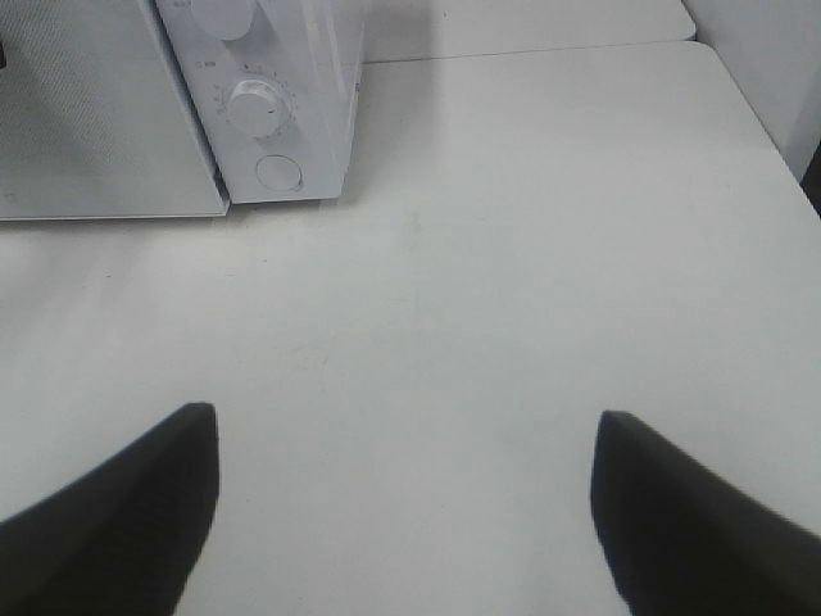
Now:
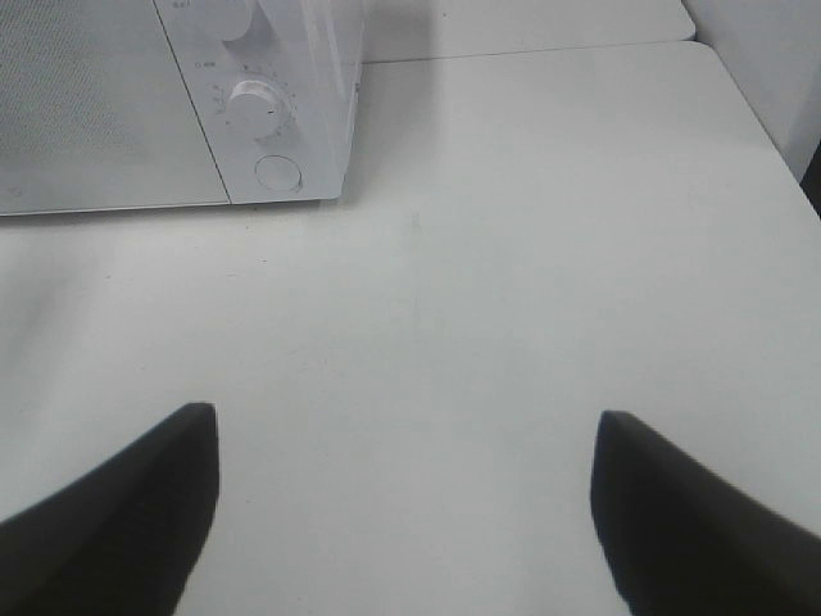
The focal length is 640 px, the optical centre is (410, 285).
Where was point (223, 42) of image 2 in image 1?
[224, 42]
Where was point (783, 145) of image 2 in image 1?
[783, 146]
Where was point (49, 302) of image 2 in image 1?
[49, 301]
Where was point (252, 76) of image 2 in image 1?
[252, 75]
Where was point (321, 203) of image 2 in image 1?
[321, 202]
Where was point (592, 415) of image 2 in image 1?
[592, 415]
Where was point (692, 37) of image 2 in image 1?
[692, 37]
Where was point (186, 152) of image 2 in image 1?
[186, 151]
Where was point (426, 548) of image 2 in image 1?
[426, 549]
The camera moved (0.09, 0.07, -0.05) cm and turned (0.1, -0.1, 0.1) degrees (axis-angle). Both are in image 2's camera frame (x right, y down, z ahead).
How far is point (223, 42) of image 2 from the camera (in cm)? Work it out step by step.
Same point in image 1: (224, 42)
Lens distortion: small
With the camera's turn undone = (224, 42) rotated by (-0.1, 0.1, -0.1) degrees = (225, 44)
Parallax in x = 225 − 223 = 2 px, too small to triangulate
Depth ≈ 41.7 cm
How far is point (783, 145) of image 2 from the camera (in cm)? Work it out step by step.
Same point in image 1: (783, 146)
Lens distortion: small
With the camera's turn undone = (783, 146) rotated by (-0.1, 0.1, -0.1) degrees = (784, 146)
Parallax in x = 784 − 783 = 1 px, too small to triangulate
Depth ≈ 54.1 cm
